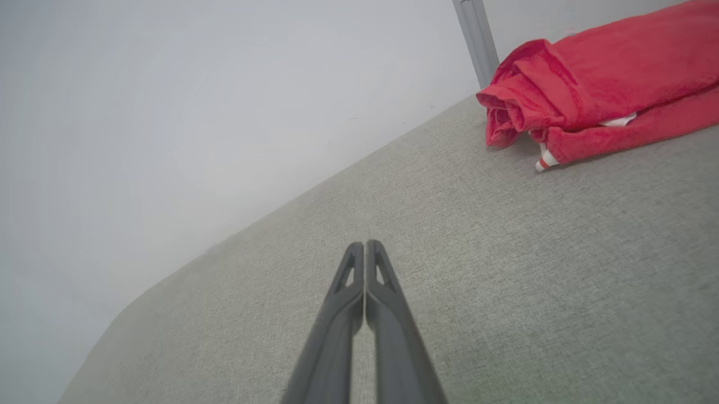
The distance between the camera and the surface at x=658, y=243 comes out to 14.2 cm.
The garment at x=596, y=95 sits 20.1 cm from the camera.
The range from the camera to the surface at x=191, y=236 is 60.0 cm.
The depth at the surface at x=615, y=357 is 12.4 cm.
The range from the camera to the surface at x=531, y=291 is 16.2 cm.
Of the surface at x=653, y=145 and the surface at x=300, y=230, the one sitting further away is the surface at x=300, y=230.
